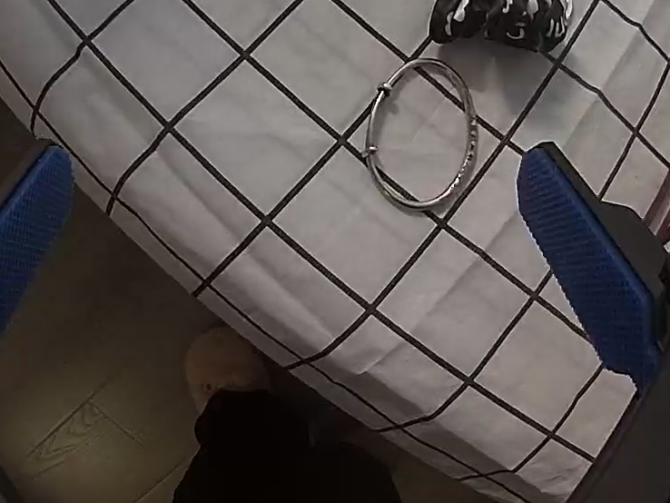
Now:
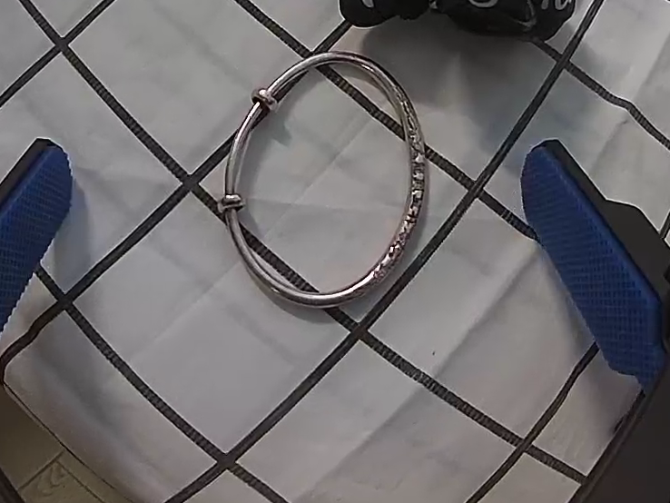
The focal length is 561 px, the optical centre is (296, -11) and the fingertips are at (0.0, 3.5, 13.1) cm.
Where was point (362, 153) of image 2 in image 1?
[440, 119]
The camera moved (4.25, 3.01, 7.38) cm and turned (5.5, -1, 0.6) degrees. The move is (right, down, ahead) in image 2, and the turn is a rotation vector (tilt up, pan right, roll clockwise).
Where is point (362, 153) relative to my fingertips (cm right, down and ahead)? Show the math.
Match in image 1: (440, 119)
Lens distortion: too large to triangulate
Depth ≈ 11.6 cm
Right of the camera = (x - centre x) · depth / focal length = (362 - 296) · 11.6 / 561 = 1.4 cm
Down from the camera = (y - centre y) · depth / focal length = (153 - (-11)) · 11.6 / 561 = 3.4 cm
Offset = (right, down, depth) - fingertips = (1.4, 3.4, 11.6) - (0.0, 3.5, 13.1) = (1.4, -0.1, -1.5) cm
Would closing now pinch that exact spot? yes
